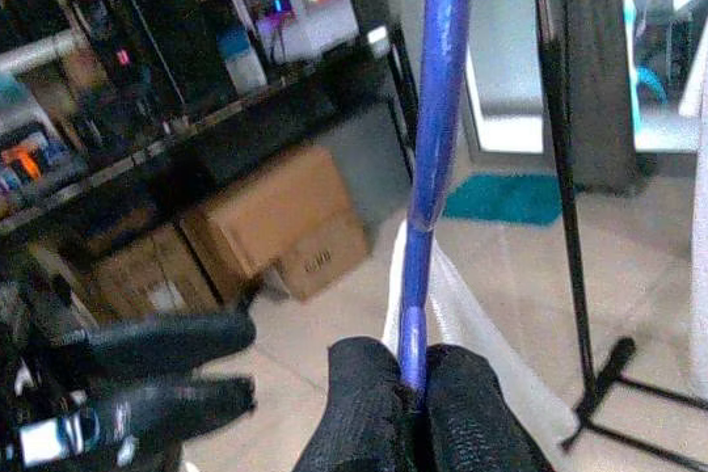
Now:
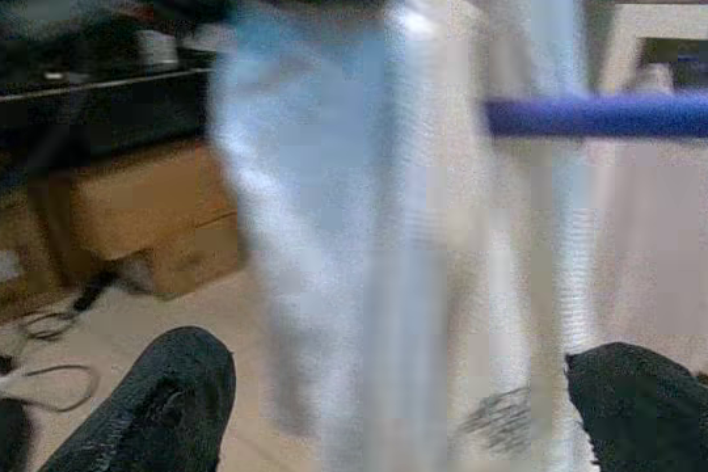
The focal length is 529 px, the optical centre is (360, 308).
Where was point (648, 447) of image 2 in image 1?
on the gripper
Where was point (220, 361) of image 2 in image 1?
on the gripper
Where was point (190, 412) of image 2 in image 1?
on the gripper
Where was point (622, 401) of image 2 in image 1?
on the gripper
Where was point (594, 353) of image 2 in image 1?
on the gripper
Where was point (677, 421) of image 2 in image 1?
on the gripper
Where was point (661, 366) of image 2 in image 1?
on the gripper
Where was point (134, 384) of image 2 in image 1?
on the gripper
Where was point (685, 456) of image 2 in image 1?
on the gripper
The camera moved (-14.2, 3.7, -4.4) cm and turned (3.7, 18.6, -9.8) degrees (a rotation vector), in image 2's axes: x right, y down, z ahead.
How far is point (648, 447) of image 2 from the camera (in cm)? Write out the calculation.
Same point in image 1: it moves with the camera, so can't triangulate
Estimated depth ~ 7.7 cm
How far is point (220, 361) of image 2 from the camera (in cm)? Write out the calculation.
Same point in image 1: it moves with the camera, so can't triangulate
Estimated depth ~ 9.3 cm
